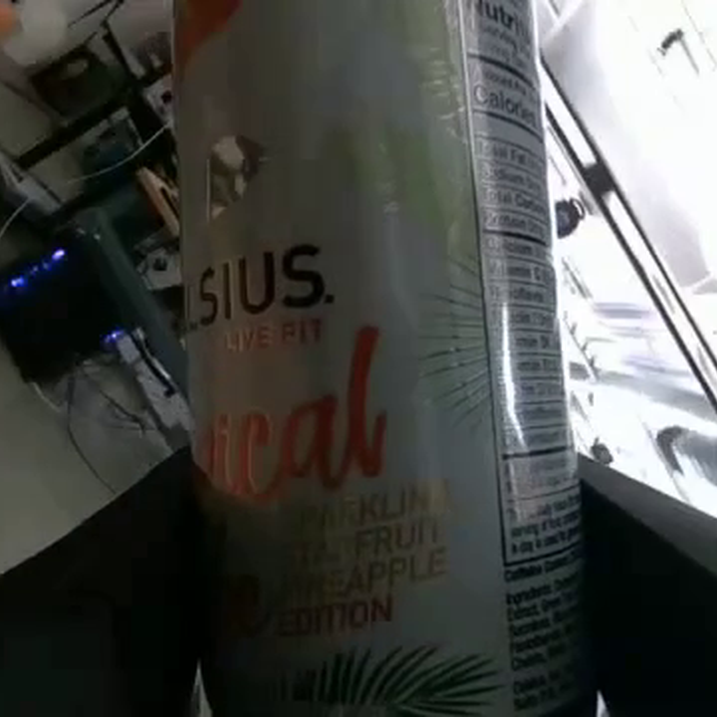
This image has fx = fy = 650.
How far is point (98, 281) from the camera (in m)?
2.631
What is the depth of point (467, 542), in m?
0.072
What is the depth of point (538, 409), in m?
0.080
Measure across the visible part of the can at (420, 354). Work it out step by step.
Physical size ≈ 4.9 cm
Edge pixels: (189, 367), (559, 347)
Apparent size = sqrt((559 - 189)^2 + (367 - 347)^2) = 371 px
